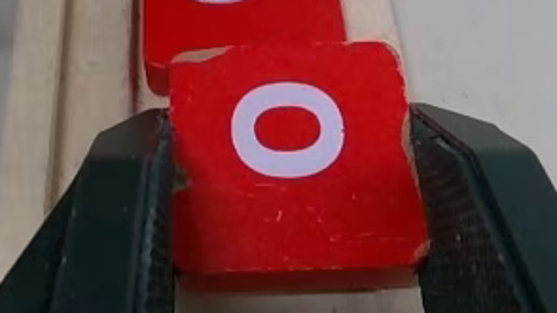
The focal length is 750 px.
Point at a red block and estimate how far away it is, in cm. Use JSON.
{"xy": [298, 186], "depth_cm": 9.0}
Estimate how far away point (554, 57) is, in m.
0.12
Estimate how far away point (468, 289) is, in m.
0.07
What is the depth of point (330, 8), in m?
0.11
